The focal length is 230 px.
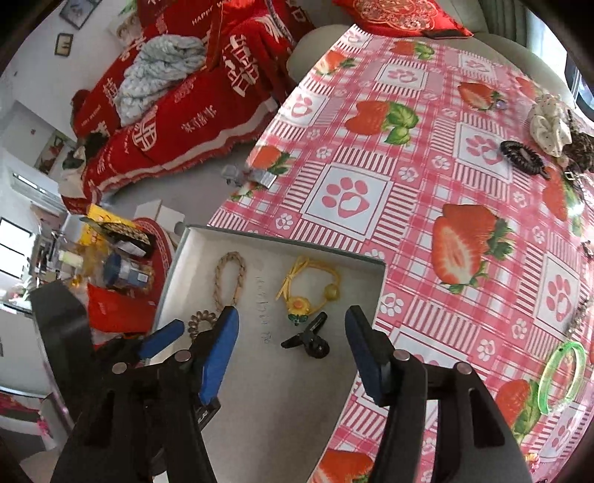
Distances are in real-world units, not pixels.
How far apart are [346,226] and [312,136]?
0.135 m

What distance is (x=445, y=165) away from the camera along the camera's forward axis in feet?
0.588

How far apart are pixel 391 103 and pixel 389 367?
0.299 metres

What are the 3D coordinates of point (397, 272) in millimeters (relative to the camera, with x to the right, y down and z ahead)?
(88, 16, 175)

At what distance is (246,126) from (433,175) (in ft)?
2.991

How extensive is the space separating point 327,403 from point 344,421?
0.081 feet

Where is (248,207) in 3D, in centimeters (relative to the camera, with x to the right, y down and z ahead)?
(-5.0, -5.4, 26.2)

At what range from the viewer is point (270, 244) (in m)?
0.201

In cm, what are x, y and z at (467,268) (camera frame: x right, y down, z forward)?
(14.8, 1.2, 14.9)

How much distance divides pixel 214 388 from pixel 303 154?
0.829 feet

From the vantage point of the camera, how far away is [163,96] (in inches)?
35.78

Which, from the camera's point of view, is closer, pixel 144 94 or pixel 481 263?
pixel 481 263

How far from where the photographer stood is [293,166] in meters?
0.254

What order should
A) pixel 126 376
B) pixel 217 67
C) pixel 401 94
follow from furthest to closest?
pixel 217 67 > pixel 401 94 > pixel 126 376

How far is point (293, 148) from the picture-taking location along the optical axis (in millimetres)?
264

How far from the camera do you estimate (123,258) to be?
509 millimetres

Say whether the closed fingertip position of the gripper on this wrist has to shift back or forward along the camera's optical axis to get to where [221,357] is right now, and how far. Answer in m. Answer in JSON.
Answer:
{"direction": "back", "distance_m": 0.044}

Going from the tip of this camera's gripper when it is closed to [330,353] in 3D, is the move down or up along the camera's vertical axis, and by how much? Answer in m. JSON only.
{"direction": "down", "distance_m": 0.044}

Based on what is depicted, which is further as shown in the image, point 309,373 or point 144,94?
point 144,94

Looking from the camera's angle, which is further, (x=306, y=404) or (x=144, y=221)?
(x=144, y=221)

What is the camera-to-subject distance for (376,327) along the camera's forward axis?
168 millimetres

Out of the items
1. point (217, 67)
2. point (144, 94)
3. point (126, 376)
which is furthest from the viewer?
point (144, 94)

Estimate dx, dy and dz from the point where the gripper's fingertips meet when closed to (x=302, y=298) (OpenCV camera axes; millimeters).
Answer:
(9, 1, 62)

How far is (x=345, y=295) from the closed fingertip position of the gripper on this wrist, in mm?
67

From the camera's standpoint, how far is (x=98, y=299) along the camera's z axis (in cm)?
41.3

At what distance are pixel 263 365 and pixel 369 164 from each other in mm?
221

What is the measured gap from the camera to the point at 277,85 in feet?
2.203
